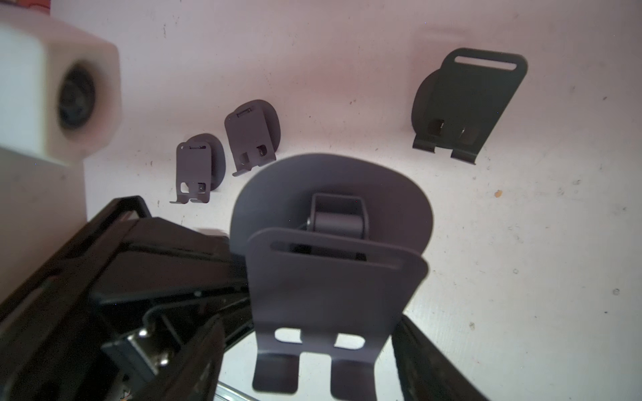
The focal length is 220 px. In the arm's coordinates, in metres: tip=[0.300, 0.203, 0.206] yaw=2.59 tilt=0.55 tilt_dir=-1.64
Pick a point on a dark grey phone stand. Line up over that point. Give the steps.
Dark grey phone stand: pixel (199, 153)
Where the gripper would land: (311, 328)
Offset right in the image ≈ -0.219 m
Offset up in the image ≈ 0.118 m
Image right, in the arm's axes = (cos(yaw), sin(yaw)) = (cos(2.59), sin(2.59)) = (-0.852, 0.524)
Image up, in the arm's axes = (-sin(yaw), cos(yaw)) = (-0.524, -0.852)
Move = offset right × image right + offset up × image up = -0.219 × (-0.852, 0.524) + 0.118 × (-0.524, -0.852) = (0.125, -0.215) m
Target = tip + move = (0.300, 0.203) + (0.125, -0.215) = (0.425, -0.012) m
Length of the move = √(0.125² + (-0.215)²) = 0.249 m
Lined up before the move (within 0.02 m)? 0.249 ≥ 0.02, so no
